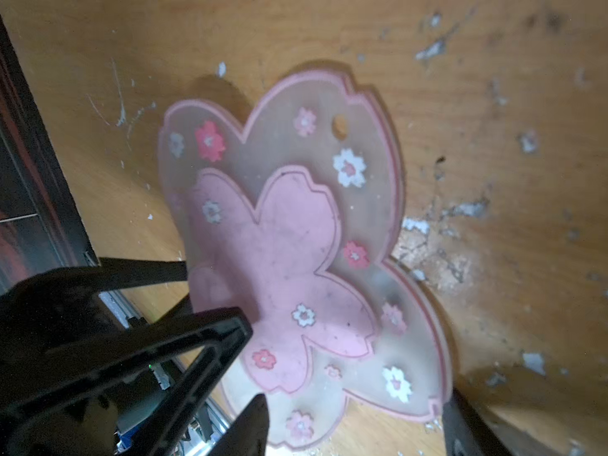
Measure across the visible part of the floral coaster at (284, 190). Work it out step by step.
Real size: about 13.2 cm
Edges: (262, 98), (341, 416)
Apparent size = sqrt((341 - 262)^2 + (416 - 98)^2) = 328 px
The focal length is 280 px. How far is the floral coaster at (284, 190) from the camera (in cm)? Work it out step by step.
Depth = focal length * real size / apparent size = 280 * 13.2 / 328 = 11.3 cm
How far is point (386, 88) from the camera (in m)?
0.07
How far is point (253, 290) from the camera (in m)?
0.14
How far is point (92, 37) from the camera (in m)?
0.18
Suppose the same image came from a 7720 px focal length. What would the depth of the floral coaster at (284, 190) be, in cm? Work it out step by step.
Depth = focal length * real size / apparent size = 7720 * 13.2 / 328 = 310.7 cm
